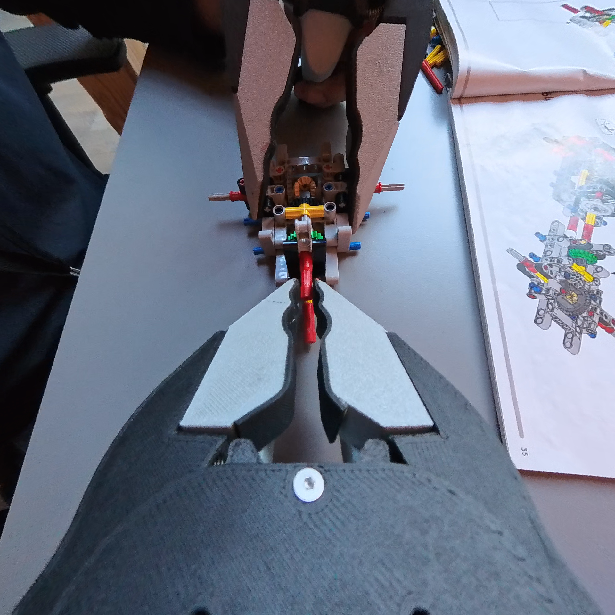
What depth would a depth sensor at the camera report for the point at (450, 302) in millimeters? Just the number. 158
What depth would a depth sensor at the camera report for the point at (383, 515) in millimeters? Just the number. 46
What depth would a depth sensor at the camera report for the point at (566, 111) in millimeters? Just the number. 191
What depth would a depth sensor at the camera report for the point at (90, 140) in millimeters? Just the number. 1334
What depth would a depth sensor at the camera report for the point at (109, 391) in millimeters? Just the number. 162
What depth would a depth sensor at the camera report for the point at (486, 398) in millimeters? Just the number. 140
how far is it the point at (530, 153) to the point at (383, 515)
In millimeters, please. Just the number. 247
